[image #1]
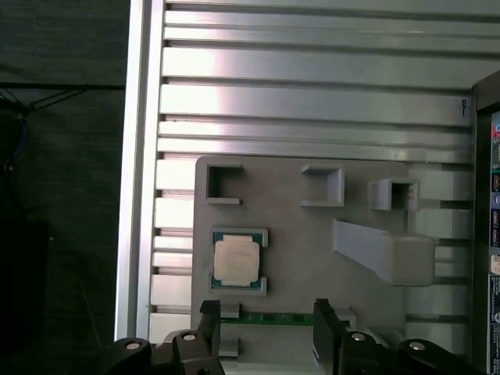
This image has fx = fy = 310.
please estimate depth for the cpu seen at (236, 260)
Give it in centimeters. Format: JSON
{"answer_cm": 29.9}
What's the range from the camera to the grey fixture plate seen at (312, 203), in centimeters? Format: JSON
{"answer_cm": 27.6}
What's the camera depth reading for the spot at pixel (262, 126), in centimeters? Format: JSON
{"answer_cm": 32.6}
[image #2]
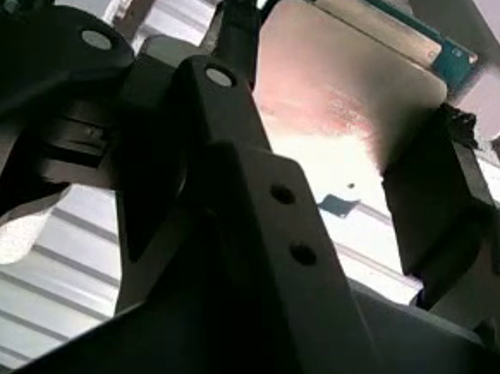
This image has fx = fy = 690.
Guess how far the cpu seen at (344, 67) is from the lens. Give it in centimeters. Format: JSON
{"answer_cm": 13.9}
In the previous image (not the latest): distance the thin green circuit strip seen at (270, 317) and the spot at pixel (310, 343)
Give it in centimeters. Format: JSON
{"answer_cm": 5.2}
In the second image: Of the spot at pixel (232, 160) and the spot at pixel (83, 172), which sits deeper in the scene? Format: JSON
{"answer": "spot at pixel (83, 172)"}
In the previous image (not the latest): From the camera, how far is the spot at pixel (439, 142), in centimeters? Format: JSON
{"answer_cm": 32.4}
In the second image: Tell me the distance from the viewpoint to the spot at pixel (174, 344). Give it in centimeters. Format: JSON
{"answer_cm": 7.2}
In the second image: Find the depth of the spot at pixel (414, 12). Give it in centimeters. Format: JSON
{"answer_cm": 37.1}
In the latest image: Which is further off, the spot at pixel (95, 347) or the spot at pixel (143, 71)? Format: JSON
{"answer": "spot at pixel (143, 71)"}
